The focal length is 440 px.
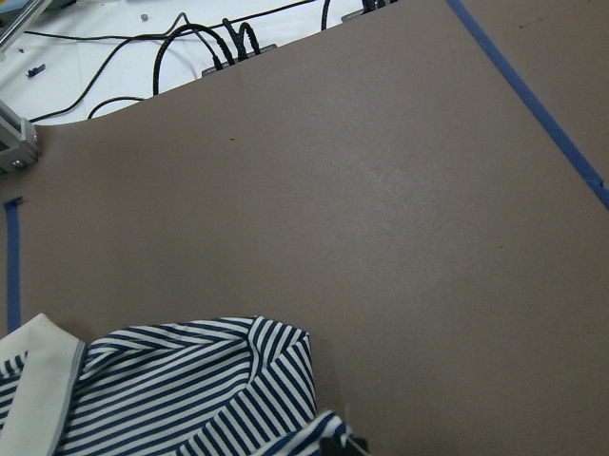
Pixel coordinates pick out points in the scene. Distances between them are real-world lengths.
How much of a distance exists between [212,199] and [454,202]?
17.2cm

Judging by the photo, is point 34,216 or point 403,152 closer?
point 403,152

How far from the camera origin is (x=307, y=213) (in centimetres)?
31.0

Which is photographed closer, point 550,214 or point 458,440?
point 458,440

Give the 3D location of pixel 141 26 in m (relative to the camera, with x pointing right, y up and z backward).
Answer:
(-0.225, 0.275, -0.602)

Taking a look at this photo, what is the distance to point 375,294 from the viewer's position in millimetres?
277

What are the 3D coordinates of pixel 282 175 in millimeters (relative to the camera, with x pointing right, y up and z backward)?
(-18, 38, -328)

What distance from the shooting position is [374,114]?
33.9 centimetres

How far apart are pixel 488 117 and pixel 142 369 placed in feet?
0.965

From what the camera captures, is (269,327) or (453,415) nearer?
(453,415)

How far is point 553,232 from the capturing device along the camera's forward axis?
275 mm

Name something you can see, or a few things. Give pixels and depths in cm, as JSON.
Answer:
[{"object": "shirt shoulder", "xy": [191, 381], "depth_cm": 26.8}]

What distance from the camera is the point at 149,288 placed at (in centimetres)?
30.4

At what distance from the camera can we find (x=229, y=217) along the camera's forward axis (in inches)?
12.56

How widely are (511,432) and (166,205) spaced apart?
268 millimetres

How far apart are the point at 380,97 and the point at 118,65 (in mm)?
397

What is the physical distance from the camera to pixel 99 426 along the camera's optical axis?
26.5 cm

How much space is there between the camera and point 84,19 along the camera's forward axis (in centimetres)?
63.1
